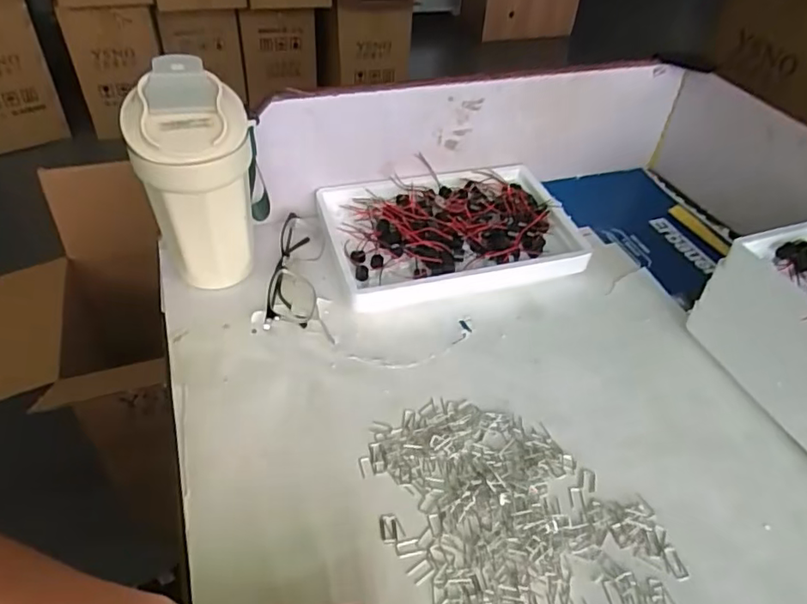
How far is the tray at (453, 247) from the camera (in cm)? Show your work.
Opposite edges: (334, 254), (568, 216)
Actual span ≈ 23.3 cm
Apparent span = √((568 − 334)² + (254 − 216)²) = 237 px
Focal length ≈ 580 px
Depth = focal length × actual span / apparent span = 580 × 23.3 / 237 = 57.0 cm
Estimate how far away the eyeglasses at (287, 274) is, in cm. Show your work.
Opposite edges: (294, 212), (298, 325)
Actual span ≈ 10.3 cm
Apparent span = √((298 − 294)² + (325 − 212)²) = 113 px
Depth = focal length × actual span / apparent span = 580 × 10.3 / 113 = 52.9 cm
